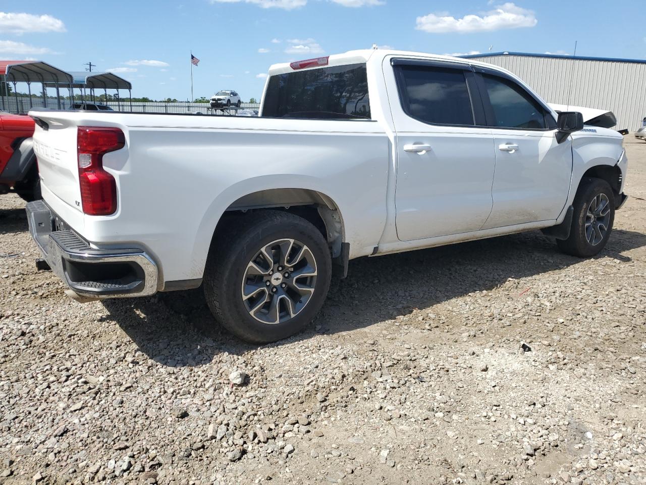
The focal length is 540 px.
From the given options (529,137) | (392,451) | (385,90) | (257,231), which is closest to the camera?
(392,451)

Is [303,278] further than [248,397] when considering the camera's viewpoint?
Yes

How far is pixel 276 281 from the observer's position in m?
3.63

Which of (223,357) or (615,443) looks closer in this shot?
(615,443)

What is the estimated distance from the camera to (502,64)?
30375mm

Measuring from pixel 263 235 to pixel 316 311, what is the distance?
74cm

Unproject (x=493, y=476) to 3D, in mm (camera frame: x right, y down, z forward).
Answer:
(771, 1058, 2451)

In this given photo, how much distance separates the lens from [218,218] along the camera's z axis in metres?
3.27

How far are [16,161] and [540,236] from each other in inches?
258

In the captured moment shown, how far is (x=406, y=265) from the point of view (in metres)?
5.46

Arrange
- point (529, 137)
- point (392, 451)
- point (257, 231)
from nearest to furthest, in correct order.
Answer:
point (392, 451) → point (257, 231) → point (529, 137)

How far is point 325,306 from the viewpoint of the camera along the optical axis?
4395 millimetres

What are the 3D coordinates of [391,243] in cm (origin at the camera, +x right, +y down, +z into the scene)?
(53, 1, 423)

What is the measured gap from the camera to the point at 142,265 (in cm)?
305

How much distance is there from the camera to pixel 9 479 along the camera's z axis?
94.0 inches

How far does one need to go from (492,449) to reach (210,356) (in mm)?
1789

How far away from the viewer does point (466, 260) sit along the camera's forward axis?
566 centimetres

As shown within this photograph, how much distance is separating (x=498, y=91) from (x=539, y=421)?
3.14 meters

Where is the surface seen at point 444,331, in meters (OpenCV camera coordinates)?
(0.90, 0.66, 4.02)

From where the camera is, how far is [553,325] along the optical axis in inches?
162

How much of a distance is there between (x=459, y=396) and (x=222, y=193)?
1.82m

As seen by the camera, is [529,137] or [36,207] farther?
[529,137]

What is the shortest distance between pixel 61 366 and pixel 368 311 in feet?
7.32
